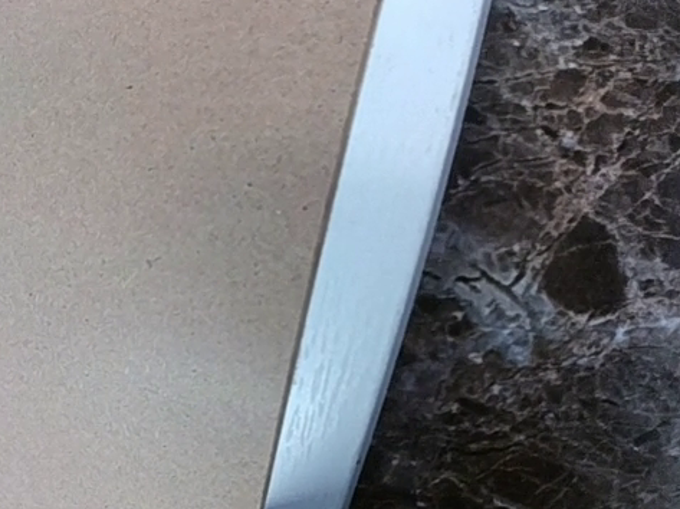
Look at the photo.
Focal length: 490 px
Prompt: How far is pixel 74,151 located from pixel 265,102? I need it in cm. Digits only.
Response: 5.6

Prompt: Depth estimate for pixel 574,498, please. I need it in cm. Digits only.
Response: 8.5

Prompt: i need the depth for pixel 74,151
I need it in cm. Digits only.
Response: 11.3

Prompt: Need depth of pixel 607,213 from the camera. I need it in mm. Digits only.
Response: 78

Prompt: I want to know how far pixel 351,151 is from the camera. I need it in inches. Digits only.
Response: 3.5

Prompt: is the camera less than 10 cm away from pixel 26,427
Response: no

